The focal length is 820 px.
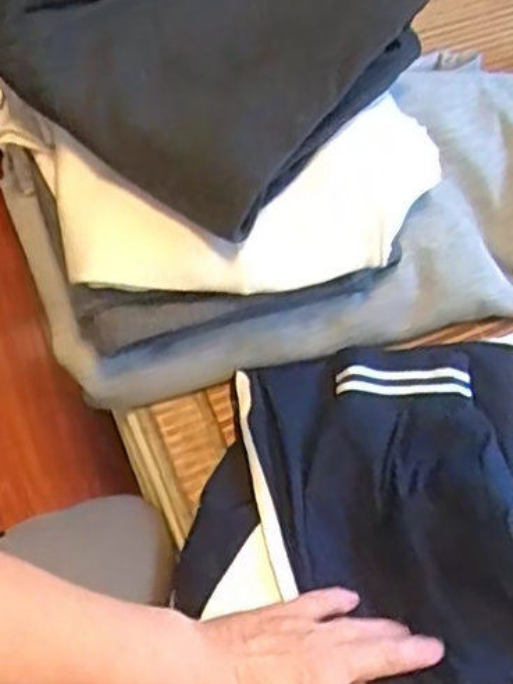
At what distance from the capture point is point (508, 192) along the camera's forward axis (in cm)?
63.9

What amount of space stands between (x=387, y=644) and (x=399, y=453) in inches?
4.92

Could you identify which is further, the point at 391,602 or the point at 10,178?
the point at 10,178

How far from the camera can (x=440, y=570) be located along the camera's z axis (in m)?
0.515

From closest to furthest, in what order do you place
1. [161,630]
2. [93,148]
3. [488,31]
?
1. [161,630]
2. [93,148]
3. [488,31]

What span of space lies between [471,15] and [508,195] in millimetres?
292

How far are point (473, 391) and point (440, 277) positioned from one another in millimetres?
91

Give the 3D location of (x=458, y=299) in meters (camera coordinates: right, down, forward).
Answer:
(0.153, -0.033, 0.616)

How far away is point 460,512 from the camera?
20.73 inches

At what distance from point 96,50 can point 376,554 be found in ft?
1.187

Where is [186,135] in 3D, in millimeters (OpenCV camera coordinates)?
(-42, -125, 487)

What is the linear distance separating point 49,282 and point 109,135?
0.140 meters

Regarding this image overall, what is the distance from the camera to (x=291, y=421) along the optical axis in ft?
1.861

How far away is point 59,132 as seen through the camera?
0.505m

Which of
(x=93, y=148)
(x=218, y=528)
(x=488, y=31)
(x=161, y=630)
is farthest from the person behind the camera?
(x=488, y=31)

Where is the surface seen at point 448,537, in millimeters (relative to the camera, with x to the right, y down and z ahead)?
(121, 123, 521)

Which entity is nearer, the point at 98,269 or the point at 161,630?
the point at 161,630

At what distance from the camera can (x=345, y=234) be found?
517mm

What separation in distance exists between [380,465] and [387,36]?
0.278 meters

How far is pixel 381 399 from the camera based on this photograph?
57.6cm

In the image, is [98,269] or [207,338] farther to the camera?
[207,338]

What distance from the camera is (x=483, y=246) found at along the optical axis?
0.623 metres

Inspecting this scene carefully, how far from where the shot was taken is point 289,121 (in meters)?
0.480
